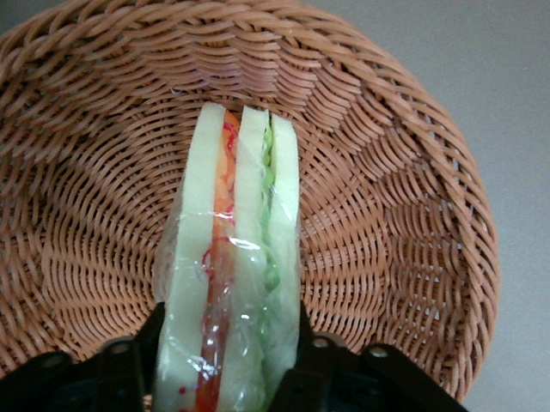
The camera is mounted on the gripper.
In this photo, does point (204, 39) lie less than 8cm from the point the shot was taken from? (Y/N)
N
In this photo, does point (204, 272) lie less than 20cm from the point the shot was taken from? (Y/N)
Y
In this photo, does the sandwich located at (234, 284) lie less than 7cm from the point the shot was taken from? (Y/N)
N
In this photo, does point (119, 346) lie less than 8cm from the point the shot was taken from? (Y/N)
N
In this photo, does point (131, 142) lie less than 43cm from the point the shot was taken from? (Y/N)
Y
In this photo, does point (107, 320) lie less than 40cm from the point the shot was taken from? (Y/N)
Y
